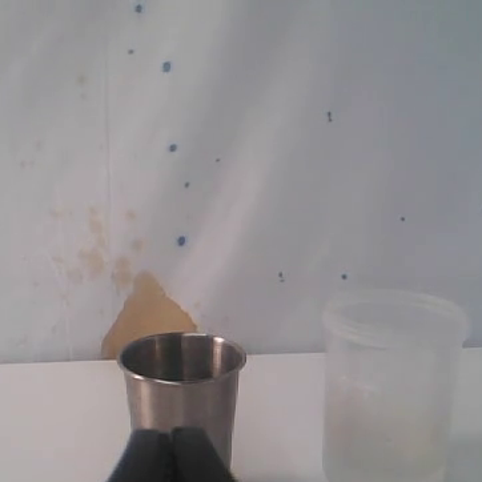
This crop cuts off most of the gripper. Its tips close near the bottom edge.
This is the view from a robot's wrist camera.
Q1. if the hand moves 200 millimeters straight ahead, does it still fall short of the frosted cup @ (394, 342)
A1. Yes

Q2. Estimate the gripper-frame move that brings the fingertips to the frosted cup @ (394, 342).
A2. Right 153 millimeters; down 111 millimeters; forward 290 millimeters

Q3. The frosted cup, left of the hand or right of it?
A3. right

